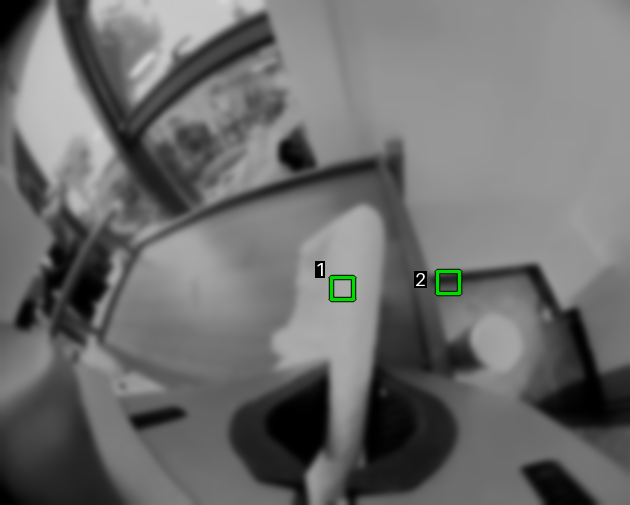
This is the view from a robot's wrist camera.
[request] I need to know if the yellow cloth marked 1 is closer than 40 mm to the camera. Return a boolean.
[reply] false
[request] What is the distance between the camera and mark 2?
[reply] 697 mm
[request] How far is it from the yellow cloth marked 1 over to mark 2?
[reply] 870 mm
